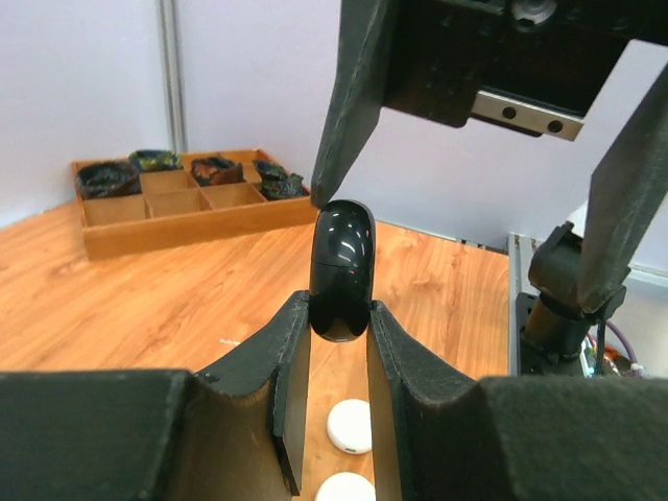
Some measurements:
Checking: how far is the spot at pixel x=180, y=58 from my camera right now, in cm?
Somewhere near 82.7 cm.

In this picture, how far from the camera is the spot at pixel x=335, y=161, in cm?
13.9 cm from the camera.

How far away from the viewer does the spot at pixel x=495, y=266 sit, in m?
Around 0.652 m.

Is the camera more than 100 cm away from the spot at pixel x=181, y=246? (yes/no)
No.

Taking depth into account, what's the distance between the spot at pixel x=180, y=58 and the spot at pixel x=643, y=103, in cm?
approx 88.6 cm

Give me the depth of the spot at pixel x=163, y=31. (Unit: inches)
Maybe 31.1 in.

